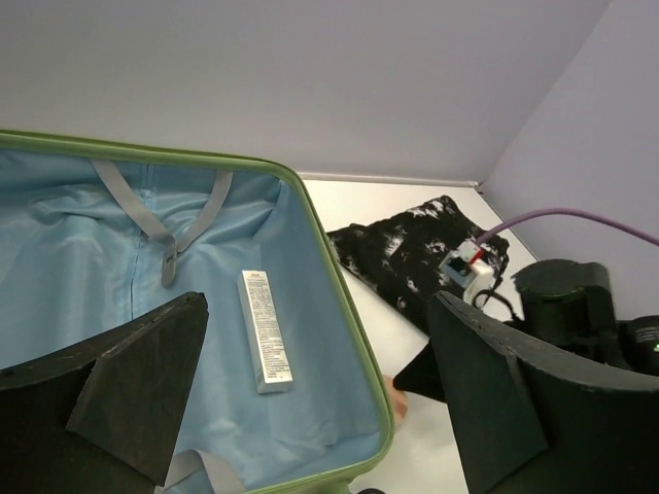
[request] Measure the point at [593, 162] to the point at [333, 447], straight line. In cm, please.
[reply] Straight line: 79.3cm.
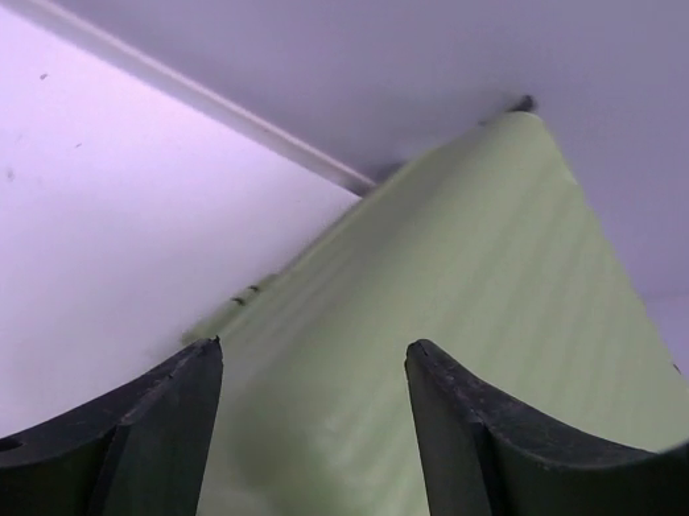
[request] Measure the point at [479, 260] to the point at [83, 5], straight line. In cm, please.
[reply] Straight line: 37.7cm.
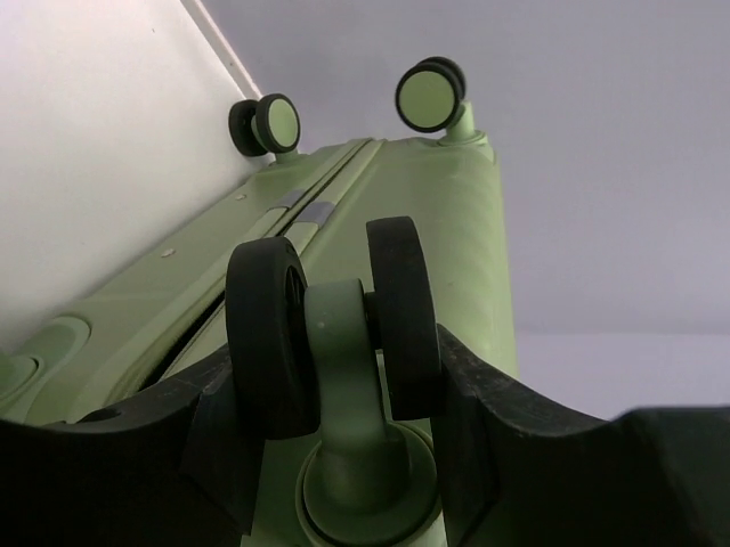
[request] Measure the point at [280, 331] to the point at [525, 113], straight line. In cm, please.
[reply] Straight line: 42.7cm.
